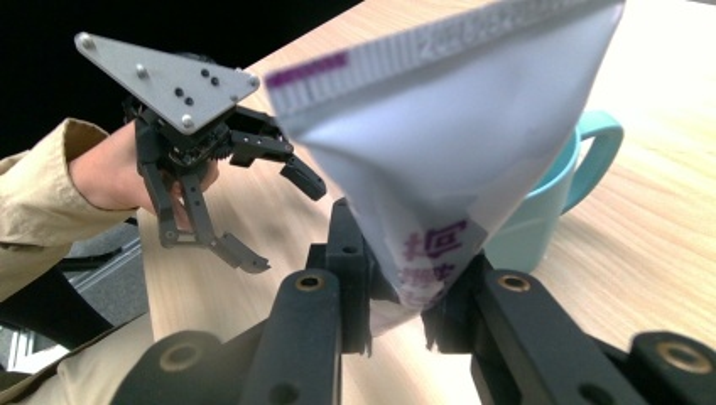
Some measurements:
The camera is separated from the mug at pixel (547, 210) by 17.8 cm.
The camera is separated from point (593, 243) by 24.3 cm.
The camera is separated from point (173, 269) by 34.7 cm.
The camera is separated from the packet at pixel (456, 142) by 4.7 cm.
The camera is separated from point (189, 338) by 6.1 cm.
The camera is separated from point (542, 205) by 17.2 cm.
